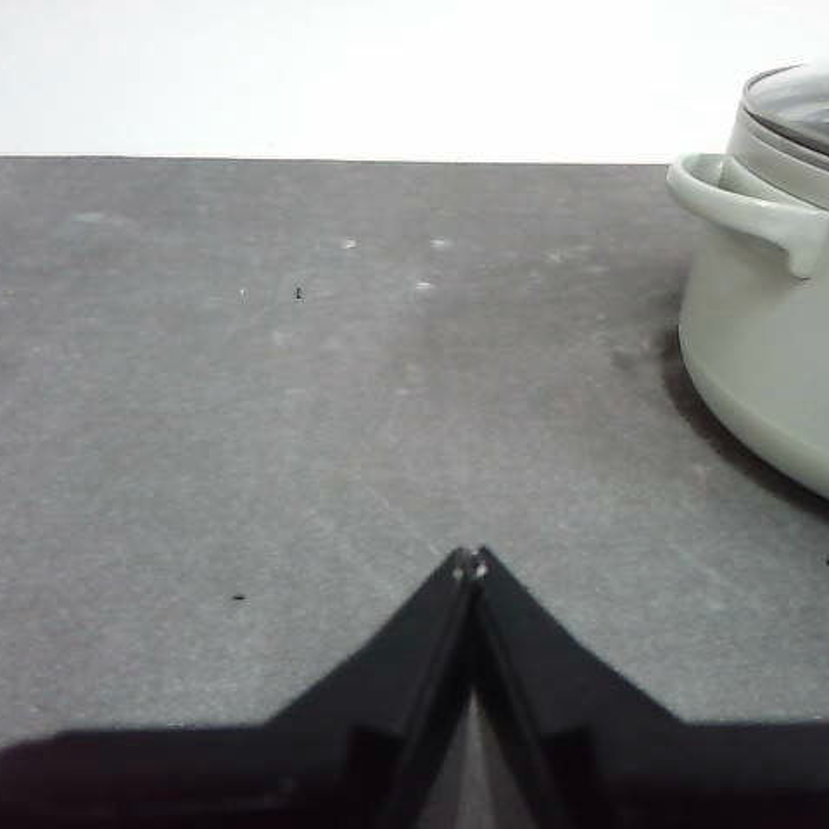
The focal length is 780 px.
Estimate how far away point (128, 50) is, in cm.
66.5
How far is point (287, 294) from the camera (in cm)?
47.7
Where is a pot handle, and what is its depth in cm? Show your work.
Pixel: (755, 206)
Edge pixels: (672, 165), (821, 249)
Size in pixels = sqrt((821 - 672)^2 + (249 - 165)^2) = 171 px
Real size ≈ 6.2 cm
Distance = focal length * real size / size in pixels = 780 * 6.2 / 171 = 28.3 cm
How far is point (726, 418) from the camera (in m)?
0.339
